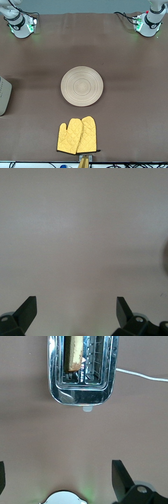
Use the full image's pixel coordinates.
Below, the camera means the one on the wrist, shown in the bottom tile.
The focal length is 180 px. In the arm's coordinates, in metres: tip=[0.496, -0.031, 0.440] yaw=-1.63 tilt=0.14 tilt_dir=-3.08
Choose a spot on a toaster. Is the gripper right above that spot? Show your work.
Toaster: pixel (83, 392)
Going straight down, the gripper lands at: (62, 395)
Offset right in the picture ≈ 0.049 m
Offset up in the picture ≈ 0.005 m
Picture right, in the arm's axes = (cos(yaw), sin(yaw)) = (cos(-1.63), sin(-1.63)) = (-0.059, -0.998)
Picture up, in the arm's axes = (-sin(yaw), cos(yaw)) = (0.998, -0.059)
Move = offset right × picture right + offset up × picture up = 0.049 × (-0.059, -0.998) + 0.005 × (0.998, -0.059) = (0.002, -0.049) m
New position = tip + move = (0.496, -0.031) + (0.002, -0.049) = (0.498, -0.080) m
Distance to move = √(0.002² + (-0.049)²) = 0.049 m
Lined up (within 0.02 m)? 0.049 ≥ 0.02, so no
